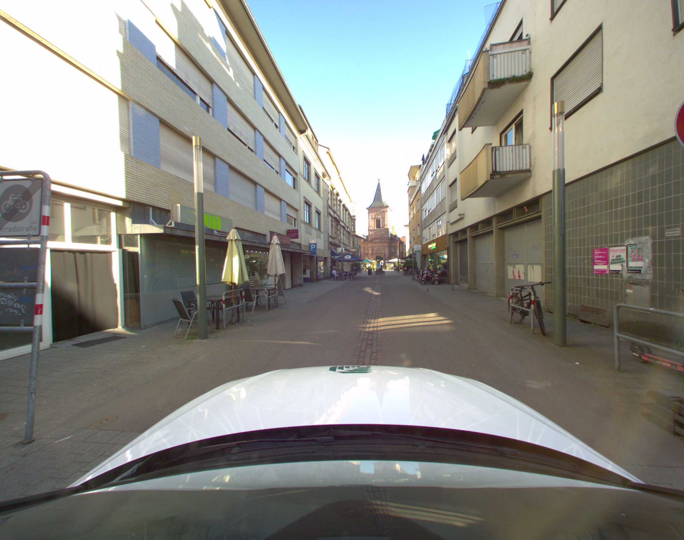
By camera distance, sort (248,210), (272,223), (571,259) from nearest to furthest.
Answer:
(571,259) < (248,210) < (272,223)

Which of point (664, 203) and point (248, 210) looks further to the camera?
point (248, 210)

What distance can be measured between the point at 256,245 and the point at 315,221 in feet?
47.9

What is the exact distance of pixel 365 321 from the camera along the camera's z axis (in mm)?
7388

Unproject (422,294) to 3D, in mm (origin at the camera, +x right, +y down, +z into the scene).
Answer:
(4031, 1375, 13679)

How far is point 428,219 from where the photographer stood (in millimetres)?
26450

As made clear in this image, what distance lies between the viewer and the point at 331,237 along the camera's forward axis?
33.5 metres

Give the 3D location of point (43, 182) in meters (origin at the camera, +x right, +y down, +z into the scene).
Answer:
(-3.06, -0.85, 2.58)

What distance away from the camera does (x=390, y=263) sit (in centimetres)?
7794

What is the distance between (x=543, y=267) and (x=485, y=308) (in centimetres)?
215

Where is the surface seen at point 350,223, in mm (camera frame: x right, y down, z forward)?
(717, -9974, 57146)

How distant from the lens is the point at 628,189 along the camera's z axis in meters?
5.25

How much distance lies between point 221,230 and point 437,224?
18.9 m

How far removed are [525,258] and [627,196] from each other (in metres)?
4.89

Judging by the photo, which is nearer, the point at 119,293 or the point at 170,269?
the point at 119,293

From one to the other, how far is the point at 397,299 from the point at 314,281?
14027 millimetres

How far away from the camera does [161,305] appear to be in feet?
23.7

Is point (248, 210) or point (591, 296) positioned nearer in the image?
point (591, 296)

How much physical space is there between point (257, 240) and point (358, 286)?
9.10 meters

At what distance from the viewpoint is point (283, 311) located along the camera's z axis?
914 centimetres

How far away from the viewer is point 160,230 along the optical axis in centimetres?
649

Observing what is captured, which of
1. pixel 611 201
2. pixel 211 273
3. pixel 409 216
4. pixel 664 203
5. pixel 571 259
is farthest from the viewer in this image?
pixel 409 216

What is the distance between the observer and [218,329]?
6.45 metres
